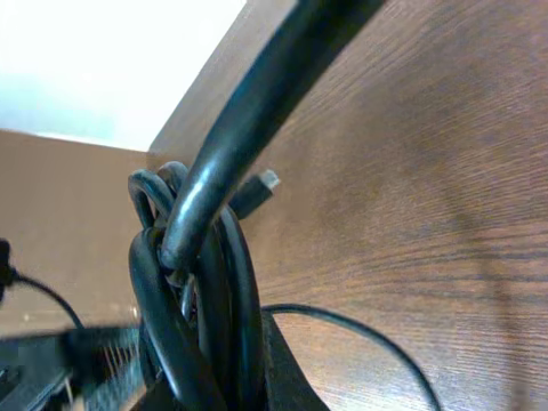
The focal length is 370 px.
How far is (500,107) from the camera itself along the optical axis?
21.8cm

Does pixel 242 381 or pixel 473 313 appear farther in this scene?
pixel 473 313

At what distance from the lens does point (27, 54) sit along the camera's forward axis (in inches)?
22.82

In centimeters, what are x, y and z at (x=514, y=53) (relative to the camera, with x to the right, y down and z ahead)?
(13.0, -8.3, 21.5)

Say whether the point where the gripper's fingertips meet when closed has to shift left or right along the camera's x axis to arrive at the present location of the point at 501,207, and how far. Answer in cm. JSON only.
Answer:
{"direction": "right", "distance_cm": 13.2}

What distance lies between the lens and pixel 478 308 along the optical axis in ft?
0.713

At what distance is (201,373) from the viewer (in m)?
0.064

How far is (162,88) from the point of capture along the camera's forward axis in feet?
2.304

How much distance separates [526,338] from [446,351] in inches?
1.77

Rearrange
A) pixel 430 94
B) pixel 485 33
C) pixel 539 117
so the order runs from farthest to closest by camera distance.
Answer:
pixel 430 94 → pixel 485 33 → pixel 539 117

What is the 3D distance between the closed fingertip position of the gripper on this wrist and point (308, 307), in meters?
0.255

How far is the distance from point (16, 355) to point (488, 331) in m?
0.227

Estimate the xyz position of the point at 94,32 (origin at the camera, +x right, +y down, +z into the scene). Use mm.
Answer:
(-280, -270, 547)

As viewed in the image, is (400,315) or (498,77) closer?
(498,77)

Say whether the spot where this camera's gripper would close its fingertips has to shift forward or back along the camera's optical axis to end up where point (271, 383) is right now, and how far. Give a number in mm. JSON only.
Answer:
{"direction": "back", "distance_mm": 32}

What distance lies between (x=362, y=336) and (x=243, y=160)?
0.260 meters

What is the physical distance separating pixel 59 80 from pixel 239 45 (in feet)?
1.221

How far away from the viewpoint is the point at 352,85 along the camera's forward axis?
322mm

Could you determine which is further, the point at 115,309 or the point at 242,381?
the point at 115,309

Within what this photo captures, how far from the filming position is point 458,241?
231 mm

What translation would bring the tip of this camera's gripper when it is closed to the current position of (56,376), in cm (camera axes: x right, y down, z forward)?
(-6.9, 2.8, 3.3)

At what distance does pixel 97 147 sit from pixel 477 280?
89.2 cm

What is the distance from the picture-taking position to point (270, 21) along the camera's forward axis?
0.456 m

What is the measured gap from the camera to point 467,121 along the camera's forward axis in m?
0.233

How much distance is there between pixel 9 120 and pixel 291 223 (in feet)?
2.466

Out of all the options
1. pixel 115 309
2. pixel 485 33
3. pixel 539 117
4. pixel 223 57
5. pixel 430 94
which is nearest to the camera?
pixel 539 117

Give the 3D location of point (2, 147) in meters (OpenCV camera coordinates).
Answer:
(-0.614, -0.131, 0.774)
